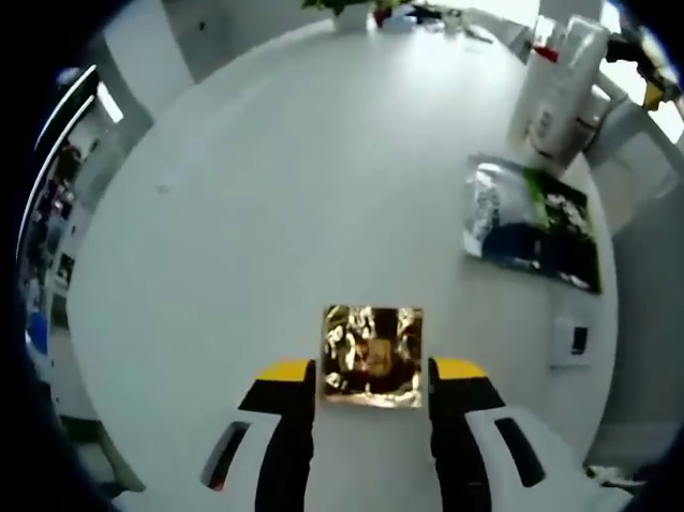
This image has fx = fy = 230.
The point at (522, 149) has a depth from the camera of 0.160 m.
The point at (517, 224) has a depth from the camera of 0.140 m.
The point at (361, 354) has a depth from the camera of 0.129 m.
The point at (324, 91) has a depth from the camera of 0.274 m.
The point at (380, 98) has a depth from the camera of 0.243 m.
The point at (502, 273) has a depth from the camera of 0.132 m.
